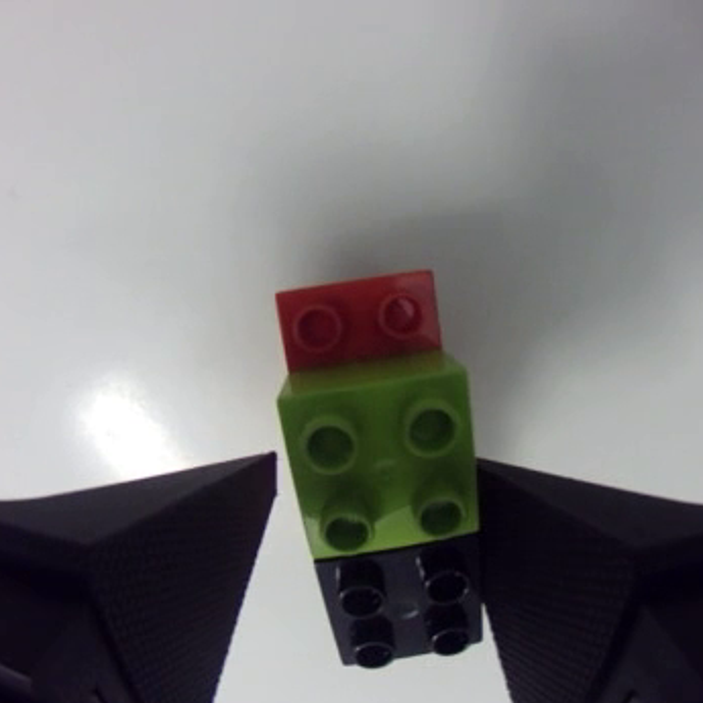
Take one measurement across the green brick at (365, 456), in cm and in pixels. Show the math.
Real size ≈ 3.6 cm
Opposite edges: (291, 468), (470, 441)
Size in pixels = sqrt((470 - 291)^2 + (468 - 441)^2) = 181 px
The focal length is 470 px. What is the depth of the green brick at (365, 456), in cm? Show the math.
Depth = focal length * real size / size in pixels = 470 * 3.6 / 181 = 9.3 cm
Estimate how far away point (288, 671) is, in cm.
17.2
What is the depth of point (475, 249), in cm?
14.7
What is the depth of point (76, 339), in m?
0.139
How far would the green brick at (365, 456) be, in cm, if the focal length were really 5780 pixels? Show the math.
Depth = focal length * real size / size in pixels = 5780 * 3.6 / 181 = 115.0 cm
